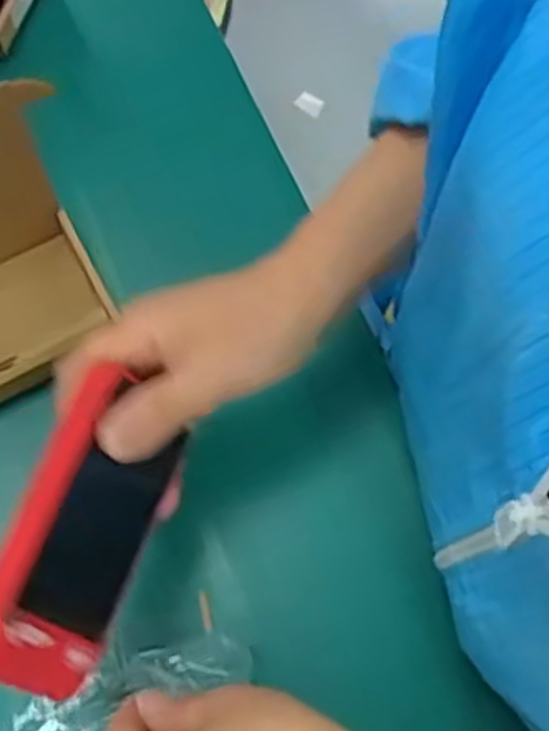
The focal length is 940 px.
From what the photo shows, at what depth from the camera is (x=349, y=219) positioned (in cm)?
39.5

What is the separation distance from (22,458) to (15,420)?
0.068 feet

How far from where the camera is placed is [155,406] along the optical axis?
37.3 cm

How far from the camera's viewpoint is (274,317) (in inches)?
15.31

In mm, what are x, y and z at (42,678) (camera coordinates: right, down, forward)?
(-86, 114, 360)

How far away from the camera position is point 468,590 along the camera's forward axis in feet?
1.20

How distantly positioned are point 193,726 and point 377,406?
0.649 feet

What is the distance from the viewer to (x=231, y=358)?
38.6cm

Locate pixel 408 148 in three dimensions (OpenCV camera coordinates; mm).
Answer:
(57, -93, 392)

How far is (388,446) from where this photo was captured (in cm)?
52.4

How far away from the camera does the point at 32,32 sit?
1.985 ft

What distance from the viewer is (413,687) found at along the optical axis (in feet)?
1.57

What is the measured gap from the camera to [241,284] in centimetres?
39.3

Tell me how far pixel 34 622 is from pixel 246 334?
13.4 cm

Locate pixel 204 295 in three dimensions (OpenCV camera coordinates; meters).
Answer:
(-0.029, -0.030, 0.389)
